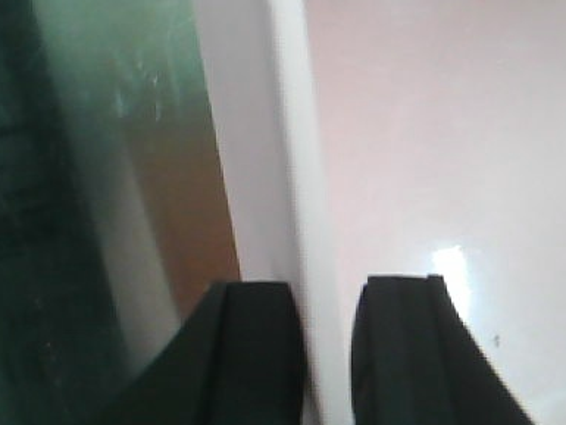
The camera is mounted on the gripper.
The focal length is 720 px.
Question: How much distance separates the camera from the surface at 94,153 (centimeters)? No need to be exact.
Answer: 28 cm

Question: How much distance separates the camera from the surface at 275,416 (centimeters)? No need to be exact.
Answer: 8 cm

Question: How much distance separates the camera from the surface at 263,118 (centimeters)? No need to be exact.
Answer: 11 cm

